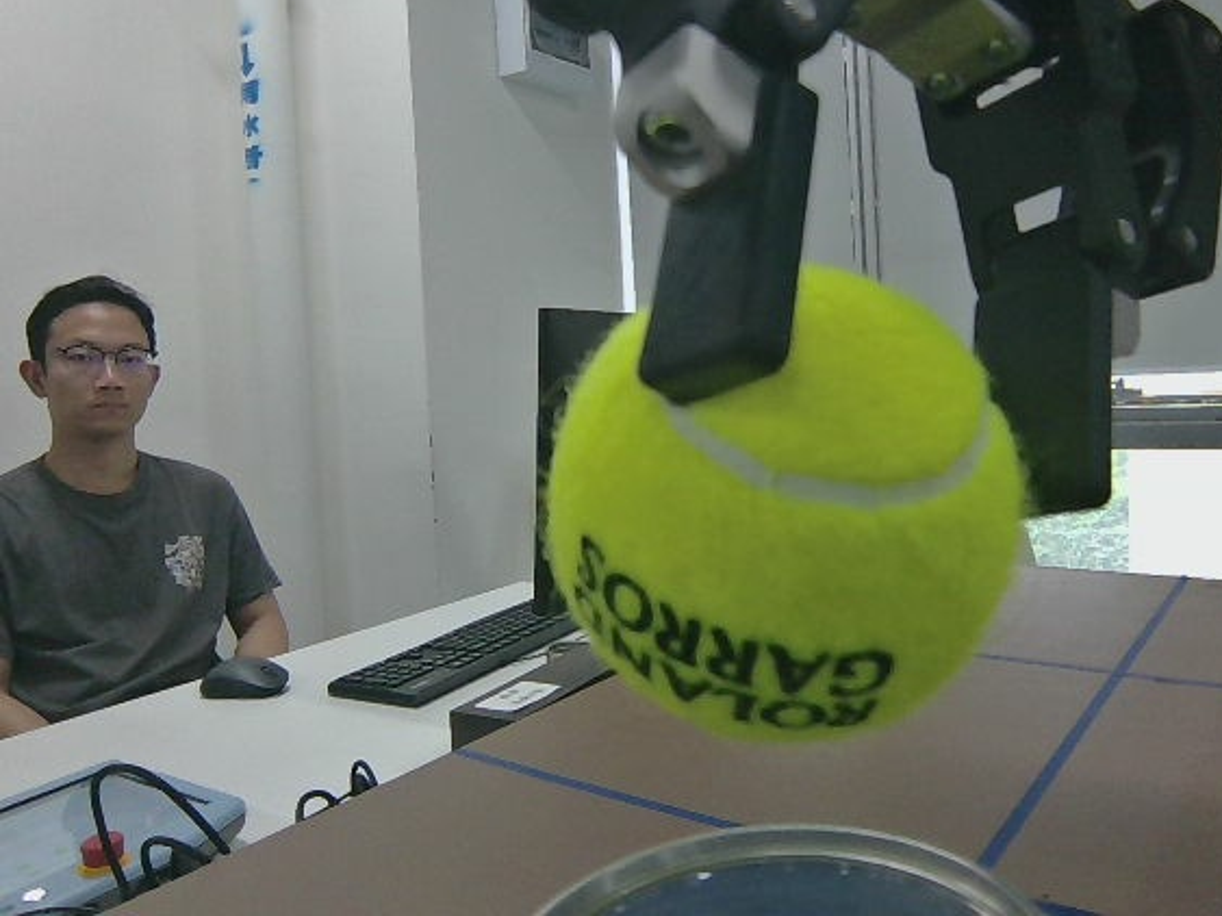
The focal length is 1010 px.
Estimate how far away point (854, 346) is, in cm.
13.8
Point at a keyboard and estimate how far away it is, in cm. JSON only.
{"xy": [426, 671], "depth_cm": 125.1}
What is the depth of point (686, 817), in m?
0.639
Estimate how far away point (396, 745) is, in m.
1.044
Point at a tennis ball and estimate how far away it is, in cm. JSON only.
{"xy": [784, 552], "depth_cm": 13.0}
